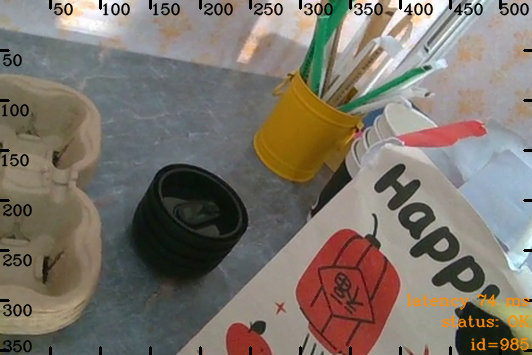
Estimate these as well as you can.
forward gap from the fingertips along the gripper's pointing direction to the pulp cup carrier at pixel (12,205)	21 cm.
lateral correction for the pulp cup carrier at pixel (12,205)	Left.
